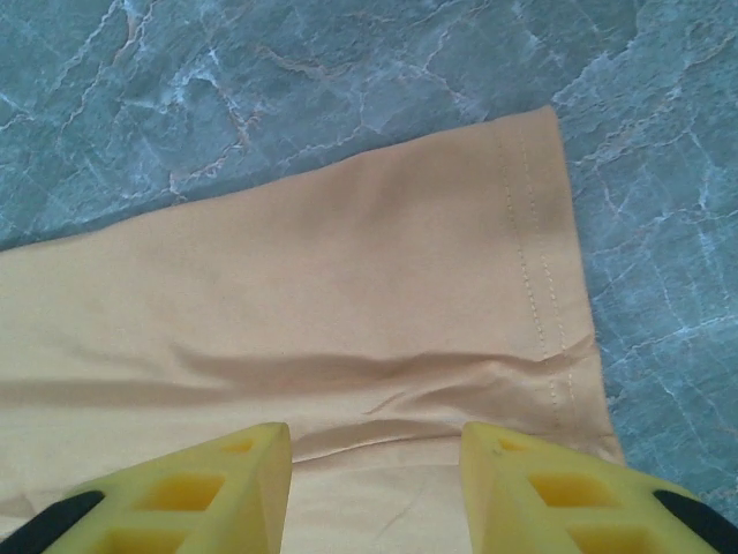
- Can you tell how far the shirt @ (346, 277) is from the camera? (in cm) Return JSON.
- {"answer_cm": 15.7}
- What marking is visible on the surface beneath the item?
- The surface has a marbled pattern of pale, irregular veins.
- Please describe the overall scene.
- A tan fabric item, which appears to be a garment, lies with some wrinkles on a blue-grey surface. Two yellow gripper fingers with openings in them extend into view from the bottom edge.
- At what distance from the camera does the spot at pixel (145, 267) appear? (in cm) Return JSON.
- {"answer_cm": 16.1}
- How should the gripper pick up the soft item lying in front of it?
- Pinch a raised fold gently.
